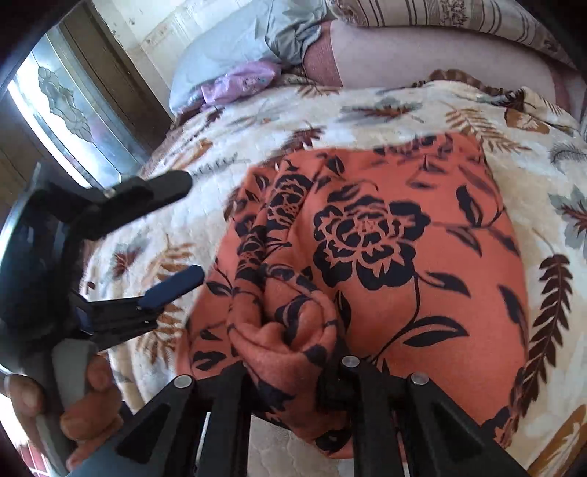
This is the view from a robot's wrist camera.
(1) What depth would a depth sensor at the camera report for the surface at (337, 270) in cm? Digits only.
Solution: 11.9
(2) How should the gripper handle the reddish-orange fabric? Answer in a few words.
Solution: Grip a fold, lift gently
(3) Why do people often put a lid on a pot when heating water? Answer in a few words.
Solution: So it boils faster
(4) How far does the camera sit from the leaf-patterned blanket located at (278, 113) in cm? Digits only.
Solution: 39.2
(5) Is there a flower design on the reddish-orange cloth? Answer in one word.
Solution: Yes
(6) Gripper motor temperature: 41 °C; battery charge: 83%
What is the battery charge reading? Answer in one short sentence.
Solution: The battery charge is 83%.
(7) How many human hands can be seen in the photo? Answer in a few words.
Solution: Just one hand
